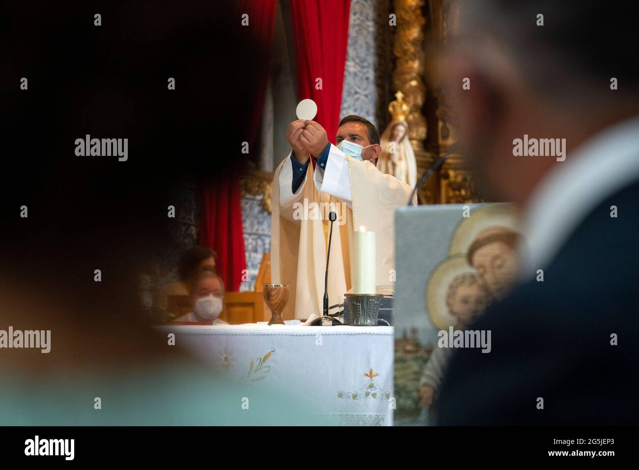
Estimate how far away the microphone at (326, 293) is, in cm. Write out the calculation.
Edge pixels: (330, 211), (327, 321)
True span across the line of sight: about 33.2 cm
Span in pixels = sqrt((330 - 327)^2 + (321 - 211)^2) = 110 px
Focal length: about 1480 px
Depth = focal length * true span / span in pixels = 1480 * 33.2 / 110 = 446.7 cm
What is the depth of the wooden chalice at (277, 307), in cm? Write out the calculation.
Edge pixels: (275, 284), (275, 324)
True span across the line of sight: about 11.9 cm
Span in pixels = 324 - 284 = 40 px
Depth = focal length * true span / span in pixels = 1480 * 11.9 / 40 = 440.3 cm
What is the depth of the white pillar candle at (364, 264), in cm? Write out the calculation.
Edge pixels: (363, 227), (363, 294)
True span across the line of sight: about 18.7 cm
Span in pixels = 294 - 227 = 67 px
Depth = focal length * true span / span in pixels = 1480 * 18.7 / 67 = 413.1 cm
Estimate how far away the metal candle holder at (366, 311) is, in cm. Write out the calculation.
Edge pixels: (344, 308), (379, 308)
True span across the line of sight: about 9.6 cm
Span in pixels = 379 - 344 = 35 px
Depth = focal length * true span / span in pixels = 1480 * 9.6 / 35 = 405.9 cm
